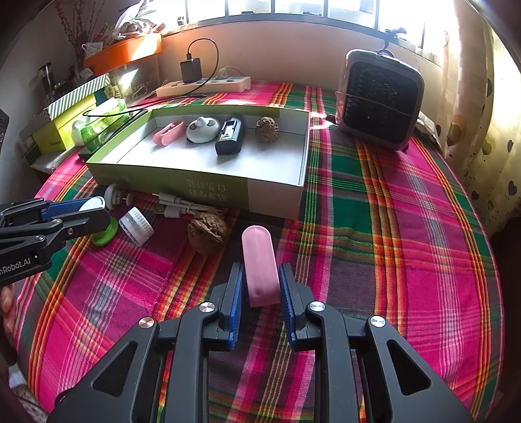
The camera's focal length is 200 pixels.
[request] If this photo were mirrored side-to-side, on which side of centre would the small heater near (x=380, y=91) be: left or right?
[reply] left
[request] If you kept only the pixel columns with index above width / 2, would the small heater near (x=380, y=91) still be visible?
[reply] yes
